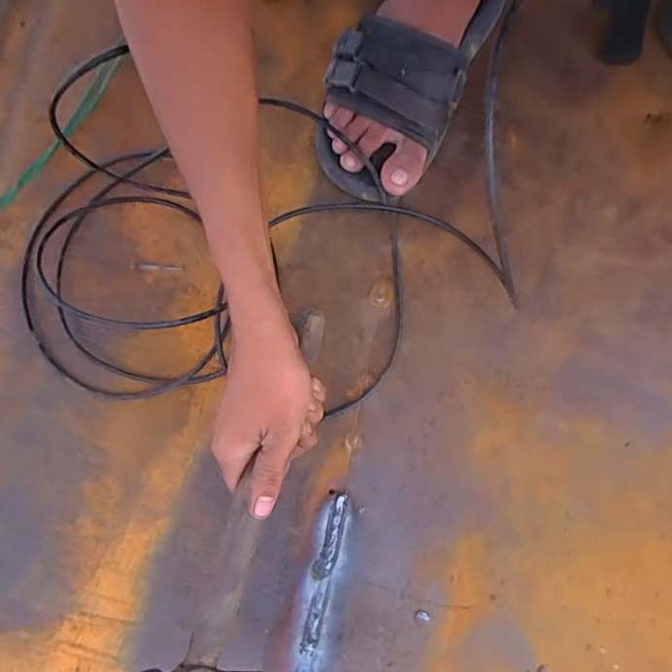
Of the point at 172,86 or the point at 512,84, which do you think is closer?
the point at 172,86

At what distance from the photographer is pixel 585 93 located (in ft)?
1.750

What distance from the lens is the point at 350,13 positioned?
0.579m

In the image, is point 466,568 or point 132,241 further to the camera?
point 132,241

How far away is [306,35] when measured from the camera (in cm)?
57.1

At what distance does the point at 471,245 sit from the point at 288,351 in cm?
22.1

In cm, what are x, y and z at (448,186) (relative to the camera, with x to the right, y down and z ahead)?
(10.5, -13.5, 51.0)

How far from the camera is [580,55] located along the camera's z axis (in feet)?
1.770

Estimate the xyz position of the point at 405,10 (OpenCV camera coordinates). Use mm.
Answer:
(58, -263, 469)

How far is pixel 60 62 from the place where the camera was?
58.2cm

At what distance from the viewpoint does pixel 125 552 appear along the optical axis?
44.6cm

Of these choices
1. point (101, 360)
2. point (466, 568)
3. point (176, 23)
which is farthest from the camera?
point (101, 360)

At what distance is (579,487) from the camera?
1.434 feet

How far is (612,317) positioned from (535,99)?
225 millimetres

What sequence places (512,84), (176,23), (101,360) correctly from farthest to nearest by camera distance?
(512,84), (101,360), (176,23)

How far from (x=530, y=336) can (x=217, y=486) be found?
301 mm

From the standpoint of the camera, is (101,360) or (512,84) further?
(512,84)

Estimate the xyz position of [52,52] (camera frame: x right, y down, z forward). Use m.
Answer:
(-0.278, -0.275, 0.581)

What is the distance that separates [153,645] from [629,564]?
0.397m

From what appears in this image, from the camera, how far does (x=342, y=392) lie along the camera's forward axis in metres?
0.466

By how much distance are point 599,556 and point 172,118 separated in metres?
0.450

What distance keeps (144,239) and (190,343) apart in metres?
0.110

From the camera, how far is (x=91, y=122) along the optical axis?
545mm
